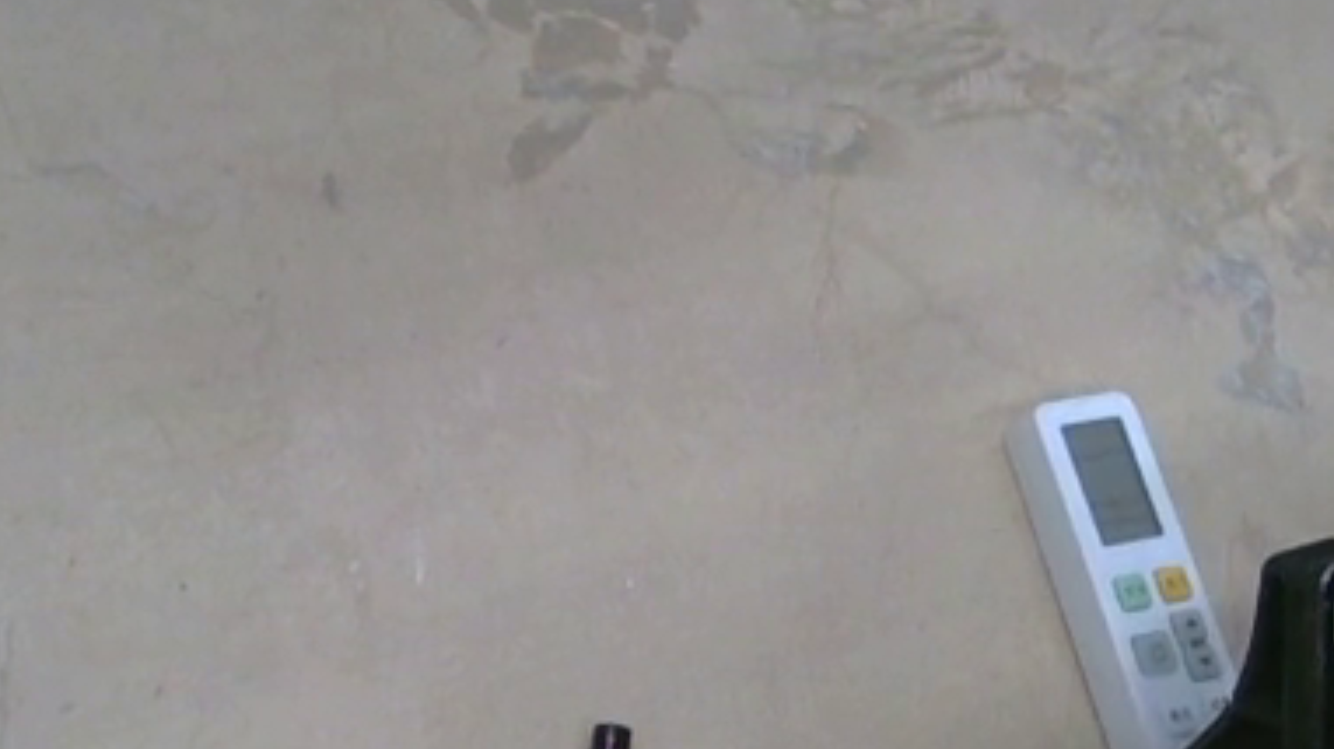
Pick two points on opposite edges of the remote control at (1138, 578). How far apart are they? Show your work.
Real size ≈ 3.9 cm
Opposite edges: (1062, 605), (1191, 560)
Size in the image = √((1191 - 1062)² + (605 - 560)²) = 137 px
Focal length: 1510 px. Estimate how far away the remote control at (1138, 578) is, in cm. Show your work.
Distance from the camera = focal length × real size / size in the image = 1510 × 3.9 / 137 = 43.0 cm
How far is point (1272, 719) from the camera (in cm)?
33.7
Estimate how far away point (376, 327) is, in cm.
40.8
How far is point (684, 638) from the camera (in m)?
0.403
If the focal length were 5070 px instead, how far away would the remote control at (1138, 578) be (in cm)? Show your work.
Distance from the camera = focal length × real size / size in the image = 5070 × 3.9 / 137 = 144.3 cm
